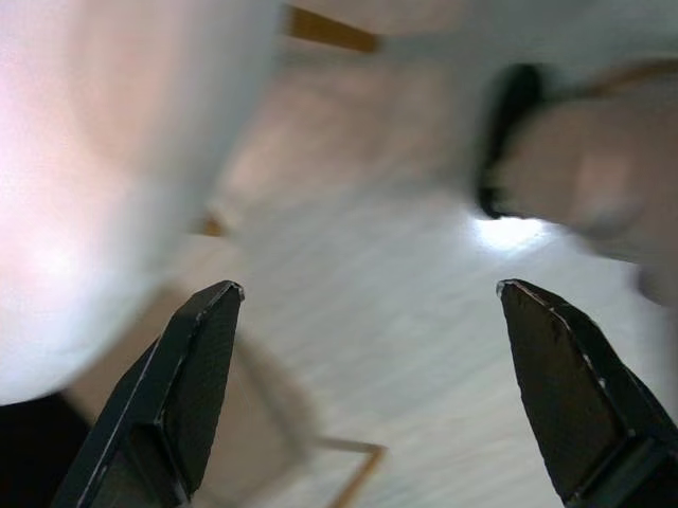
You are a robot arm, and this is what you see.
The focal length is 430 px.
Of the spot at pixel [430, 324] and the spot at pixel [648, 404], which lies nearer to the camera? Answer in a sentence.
Of the spot at pixel [430, 324] and the spot at pixel [648, 404], the lower depth value goes to the spot at pixel [648, 404].

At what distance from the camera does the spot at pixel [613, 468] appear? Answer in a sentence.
From the lens, the spot at pixel [613, 468] is about 2.7 inches away.

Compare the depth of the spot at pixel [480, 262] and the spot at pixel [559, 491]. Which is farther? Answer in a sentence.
Of the spot at pixel [480, 262] and the spot at pixel [559, 491], the one with the larger depth is the spot at pixel [480, 262].

